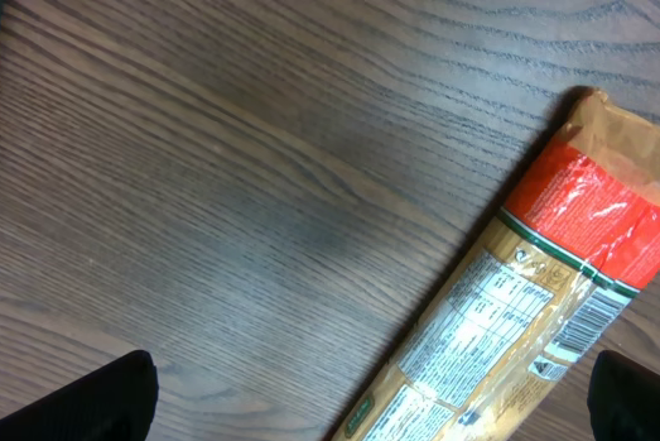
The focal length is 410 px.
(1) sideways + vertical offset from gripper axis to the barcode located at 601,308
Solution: To center the barcode located at 601,308 on the tool axis, the gripper moves 117mm to the right and 52mm down.
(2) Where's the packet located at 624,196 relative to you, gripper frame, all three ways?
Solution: Along the gripper's own axes, the packet located at 624,196 is offset from the fingertips by 114mm to the right, 6mm up and 96mm forward.
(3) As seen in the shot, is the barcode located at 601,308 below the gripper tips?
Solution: No.
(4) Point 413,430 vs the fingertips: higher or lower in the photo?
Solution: Point 413,430 is lower in the photo.
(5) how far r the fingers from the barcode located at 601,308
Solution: The barcode located at 601,308 is located 158mm from the end effector's fingertips.
